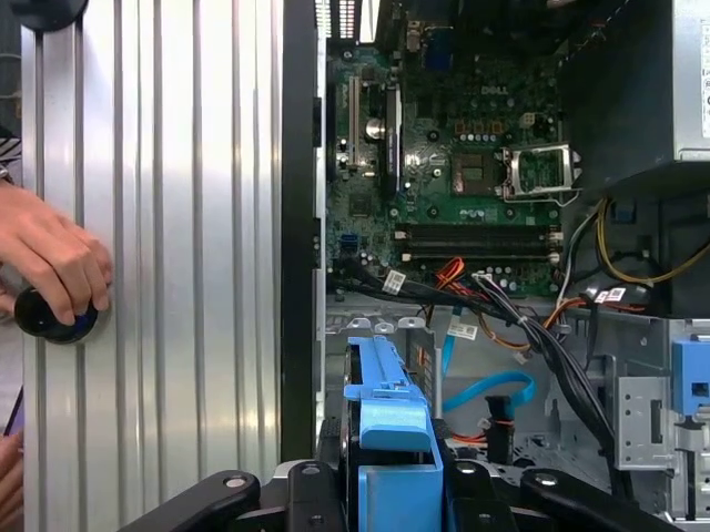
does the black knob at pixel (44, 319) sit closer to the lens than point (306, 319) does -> Nope.
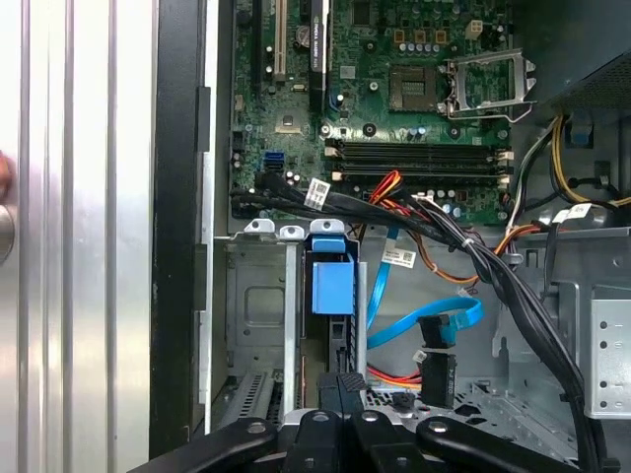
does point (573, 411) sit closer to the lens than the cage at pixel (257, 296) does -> Yep.
